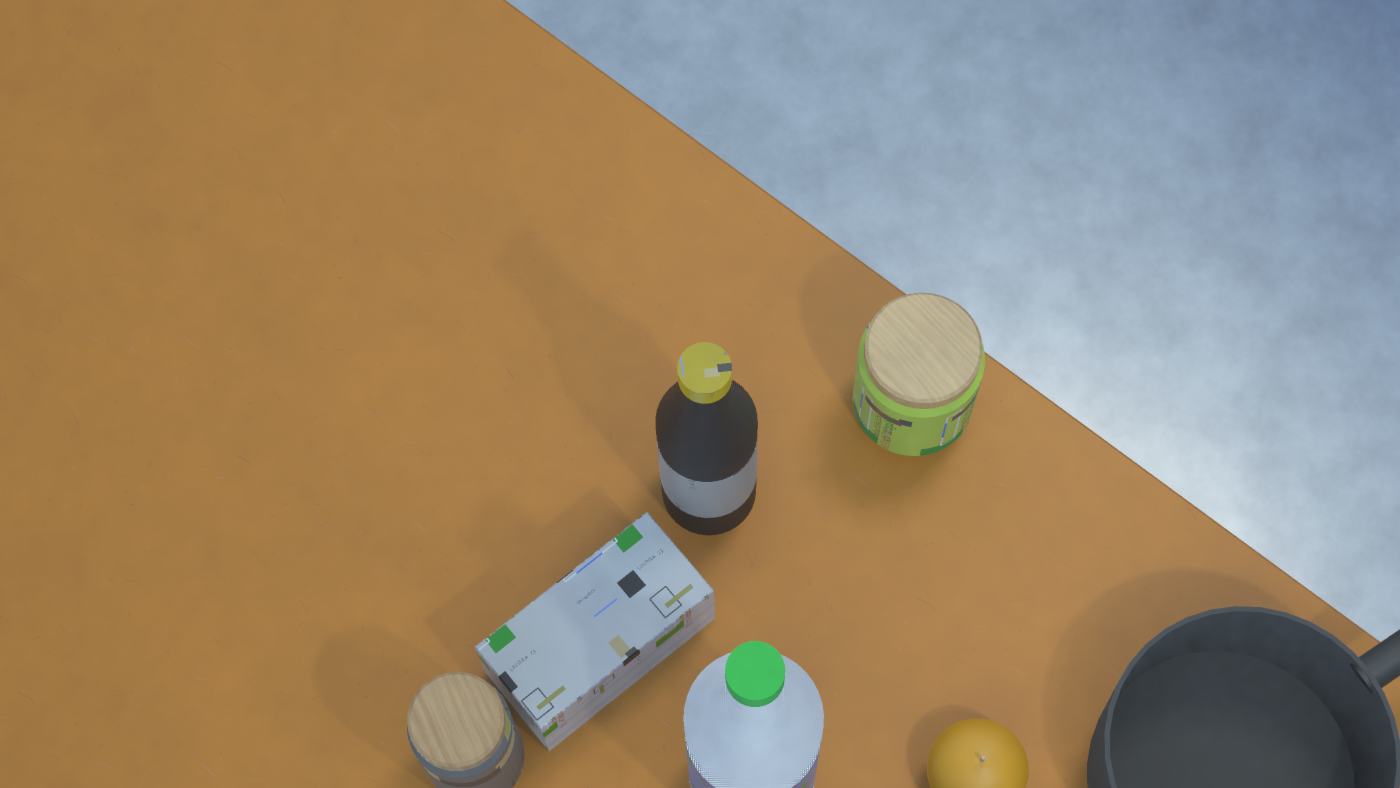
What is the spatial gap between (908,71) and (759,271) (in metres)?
1.057

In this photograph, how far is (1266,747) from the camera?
151.6 cm

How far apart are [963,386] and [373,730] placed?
42.0 centimetres

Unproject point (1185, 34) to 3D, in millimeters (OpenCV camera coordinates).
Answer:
(518, -383, 2645)

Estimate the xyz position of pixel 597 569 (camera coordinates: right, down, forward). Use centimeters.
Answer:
(-6.2, 10.5, 149.0)

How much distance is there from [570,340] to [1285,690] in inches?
19.78

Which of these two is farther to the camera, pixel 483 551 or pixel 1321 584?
pixel 1321 584

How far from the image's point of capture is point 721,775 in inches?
52.32

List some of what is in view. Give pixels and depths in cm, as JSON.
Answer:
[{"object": "jar", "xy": [918, 374], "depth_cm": 149.3}, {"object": "bottle", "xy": [753, 722], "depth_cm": 127.8}]

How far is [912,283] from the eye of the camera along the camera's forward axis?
2556mm

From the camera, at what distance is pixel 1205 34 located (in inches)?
104.13

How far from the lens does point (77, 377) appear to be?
1610mm

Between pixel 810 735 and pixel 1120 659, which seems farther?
pixel 1120 659

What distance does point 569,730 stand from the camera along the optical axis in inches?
59.71

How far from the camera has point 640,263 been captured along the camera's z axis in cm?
163.0

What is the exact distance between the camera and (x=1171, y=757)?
4.970ft

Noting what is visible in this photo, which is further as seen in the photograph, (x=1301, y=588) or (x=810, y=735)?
(x=1301, y=588)

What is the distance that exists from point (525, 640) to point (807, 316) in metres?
0.298
